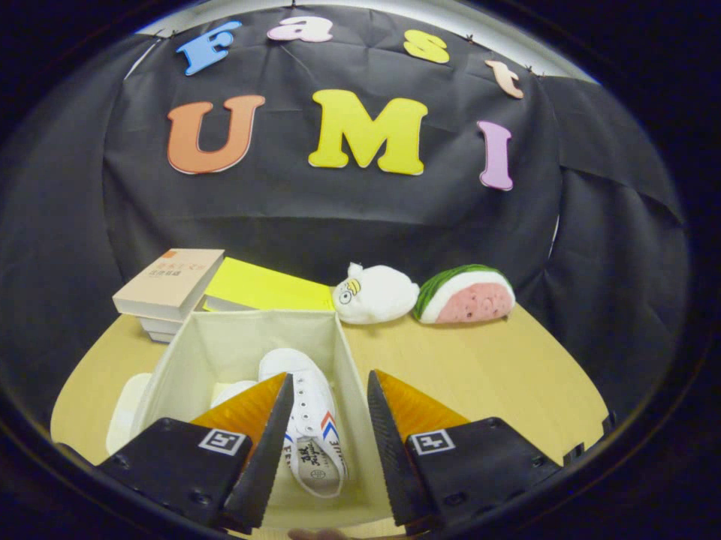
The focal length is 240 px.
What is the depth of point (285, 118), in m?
0.532
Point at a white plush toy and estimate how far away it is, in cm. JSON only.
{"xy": [375, 297], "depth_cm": 47.6}
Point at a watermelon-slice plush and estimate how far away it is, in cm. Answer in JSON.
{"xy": [468, 293], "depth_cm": 48.0}
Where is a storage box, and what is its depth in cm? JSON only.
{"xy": [221, 343], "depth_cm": 28.5}
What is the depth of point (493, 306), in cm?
49.4
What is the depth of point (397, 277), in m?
0.505
